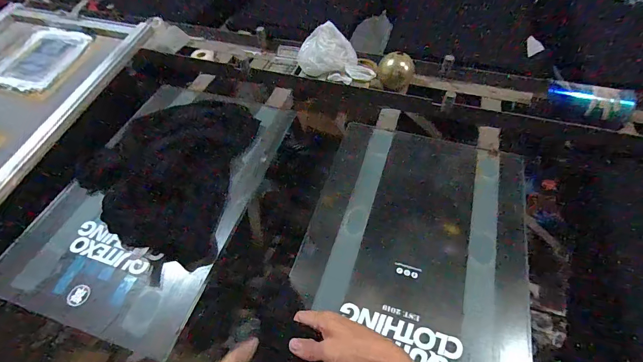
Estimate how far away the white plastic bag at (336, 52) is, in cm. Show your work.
Opposite edges: (317, 26), (367, 82)
Real size ≈ 19.4 cm
Size in pixels = √((367 - 317)² + (82 - 26)²) = 75 px
Focal length ≈ 330 px
Depth = focal length · real size / size in pixels = 330 · 19.4 / 75 = 85.4 cm
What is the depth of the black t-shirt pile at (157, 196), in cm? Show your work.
Opposite edges: (212, 100), (158, 260)
Real size ≈ 35.3 cm
Size in pixels = √((212 - 158)² + (260 - 100)²) = 169 px
Depth = focal length · real size / size in pixels = 330 · 35.3 / 169 = 68.9 cm
